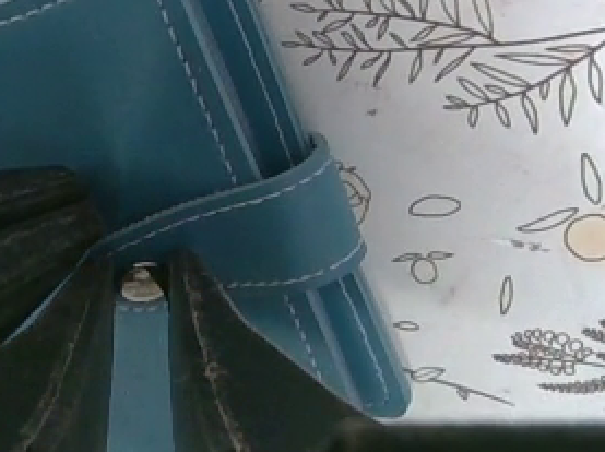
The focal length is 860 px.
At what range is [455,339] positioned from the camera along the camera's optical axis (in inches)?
6.66

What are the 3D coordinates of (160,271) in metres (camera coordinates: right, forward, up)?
(-0.025, 0.148, -0.008)

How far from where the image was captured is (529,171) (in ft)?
0.48

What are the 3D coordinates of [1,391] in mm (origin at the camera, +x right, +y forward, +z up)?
(-30, 84, -17)

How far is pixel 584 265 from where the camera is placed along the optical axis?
6.12 inches

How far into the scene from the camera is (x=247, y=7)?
13.2 cm

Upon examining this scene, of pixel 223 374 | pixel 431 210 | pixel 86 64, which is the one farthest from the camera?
pixel 431 210

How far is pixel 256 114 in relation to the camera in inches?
5.48

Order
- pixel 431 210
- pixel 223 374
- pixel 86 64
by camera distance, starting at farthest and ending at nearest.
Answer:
pixel 431 210, pixel 86 64, pixel 223 374

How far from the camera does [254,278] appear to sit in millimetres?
146

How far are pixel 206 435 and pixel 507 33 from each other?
0.08 m

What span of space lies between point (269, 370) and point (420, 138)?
6.3cm

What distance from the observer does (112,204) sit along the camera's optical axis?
5.67 inches

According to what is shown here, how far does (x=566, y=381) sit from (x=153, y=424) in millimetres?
79

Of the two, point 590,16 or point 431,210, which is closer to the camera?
point 590,16

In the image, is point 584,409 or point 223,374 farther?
point 584,409

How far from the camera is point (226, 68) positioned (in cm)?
13.5

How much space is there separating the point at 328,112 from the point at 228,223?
25mm

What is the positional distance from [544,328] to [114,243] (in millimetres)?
78

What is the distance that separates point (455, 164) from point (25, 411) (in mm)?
90

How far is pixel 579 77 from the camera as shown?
0.14 meters

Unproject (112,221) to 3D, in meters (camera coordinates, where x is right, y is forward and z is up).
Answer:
(-0.033, 0.146, 0.001)
